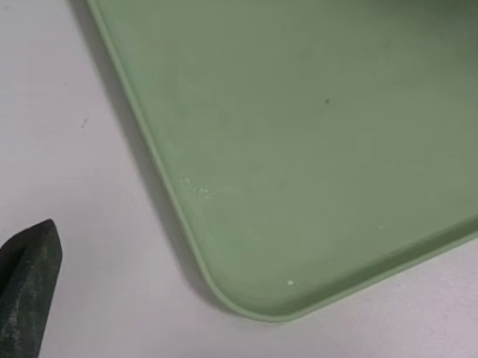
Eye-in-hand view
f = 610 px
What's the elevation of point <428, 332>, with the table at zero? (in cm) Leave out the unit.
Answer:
0.0
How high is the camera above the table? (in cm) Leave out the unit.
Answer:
27.9
